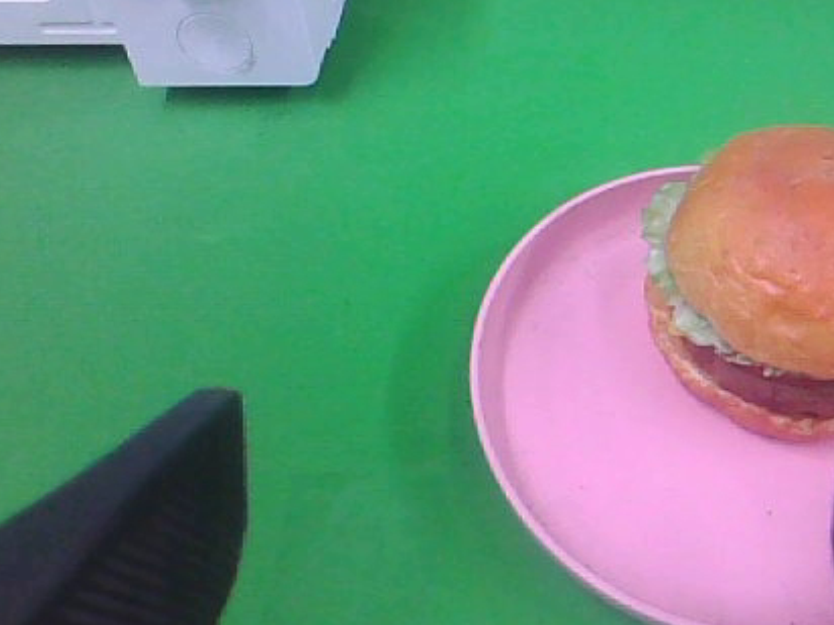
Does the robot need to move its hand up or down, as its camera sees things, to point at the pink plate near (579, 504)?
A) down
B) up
A)
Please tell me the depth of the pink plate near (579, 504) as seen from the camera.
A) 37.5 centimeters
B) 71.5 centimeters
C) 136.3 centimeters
A)
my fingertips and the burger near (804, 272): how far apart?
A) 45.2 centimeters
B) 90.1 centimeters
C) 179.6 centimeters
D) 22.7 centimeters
D)
